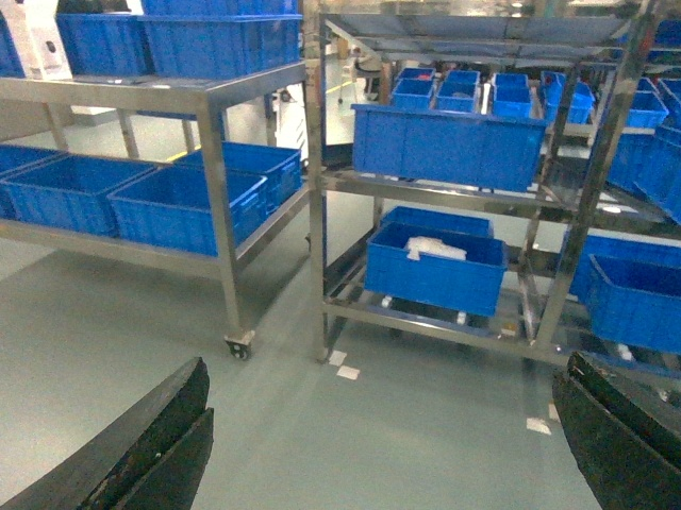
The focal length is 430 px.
- the depth at the point at (640, 160)? Round it.
- 1.2 m
- nearer the camera? the point at (355, 174) or the point at (90, 226)
- The point at (355, 174)
- Which is nearer to us in this shot, the point at (381, 320) or the point at (386, 78)?
- The point at (381, 320)
- camera to the point at (252, 326) distance pls
Round it.
- 1.7 m
- Can you tell how far the point at (560, 275) is from the camera? Round it.
- 1.1 m
- how far is it the point at (252, 326) to the point at (90, 226)
Round it.
- 0.7 m
